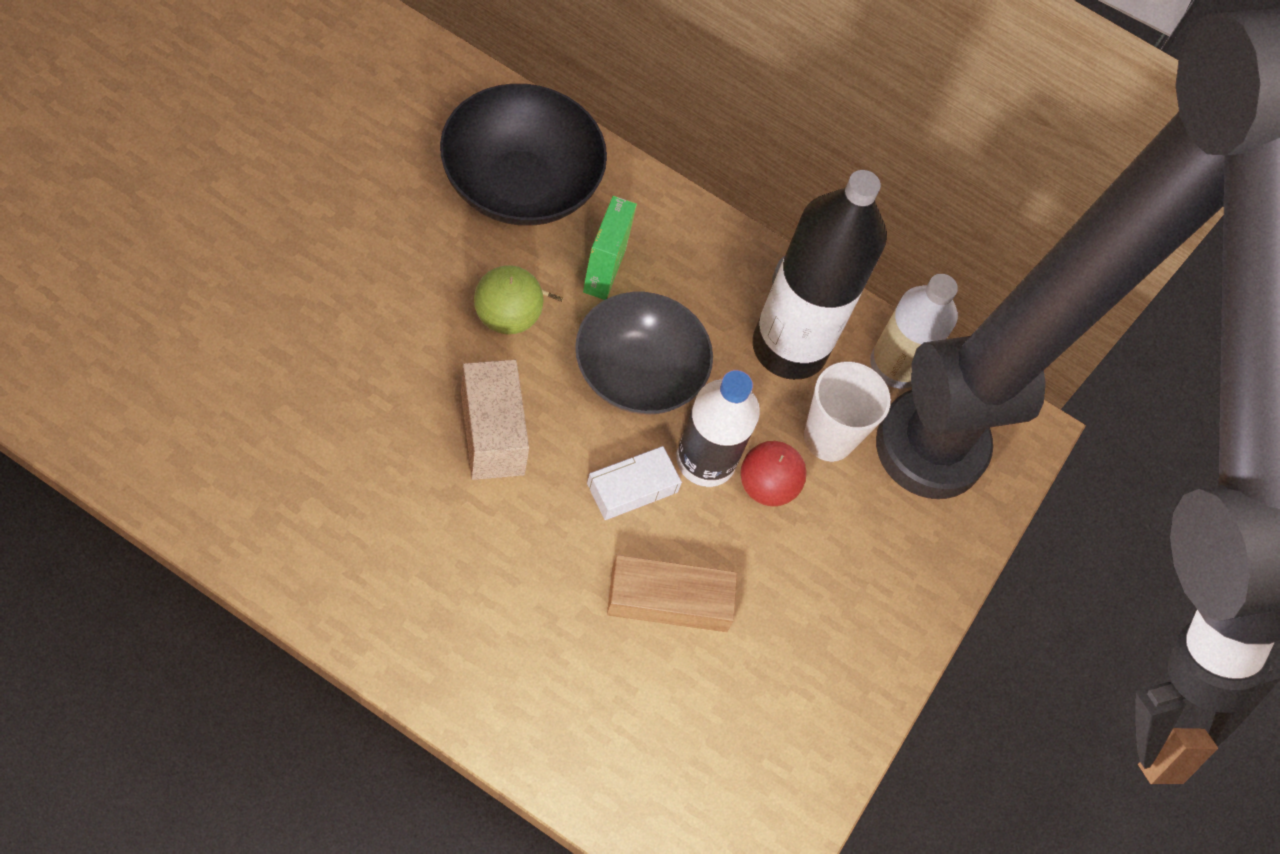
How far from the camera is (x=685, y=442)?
159.8 cm

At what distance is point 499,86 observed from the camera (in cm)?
176.4

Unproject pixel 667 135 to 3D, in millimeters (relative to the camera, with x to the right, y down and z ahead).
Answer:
(41, -440, 2330)

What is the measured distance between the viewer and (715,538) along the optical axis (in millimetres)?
1612

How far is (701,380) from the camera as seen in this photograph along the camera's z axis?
1652 mm

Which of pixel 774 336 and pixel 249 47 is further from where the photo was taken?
pixel 249 47

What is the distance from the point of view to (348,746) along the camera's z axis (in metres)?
2.21

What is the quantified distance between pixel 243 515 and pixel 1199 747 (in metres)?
0.92

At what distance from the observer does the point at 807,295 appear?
156.4 cm

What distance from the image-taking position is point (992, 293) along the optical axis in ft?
7.15

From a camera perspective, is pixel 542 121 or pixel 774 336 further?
pixel 542 121

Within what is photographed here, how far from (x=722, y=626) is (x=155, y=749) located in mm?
1012

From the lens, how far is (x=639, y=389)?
1.67 metres

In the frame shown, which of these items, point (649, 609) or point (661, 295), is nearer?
point (649, 609)

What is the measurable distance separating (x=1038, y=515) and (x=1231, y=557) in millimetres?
1493

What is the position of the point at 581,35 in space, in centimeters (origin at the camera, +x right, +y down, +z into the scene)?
(-8.6, -57.5, 226.7)

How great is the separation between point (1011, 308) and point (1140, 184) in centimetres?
24.4

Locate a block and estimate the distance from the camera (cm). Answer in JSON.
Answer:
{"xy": [672, 593], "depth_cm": 153.8}

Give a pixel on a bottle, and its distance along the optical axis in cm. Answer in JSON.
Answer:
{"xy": [821, 279], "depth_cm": 153.1}
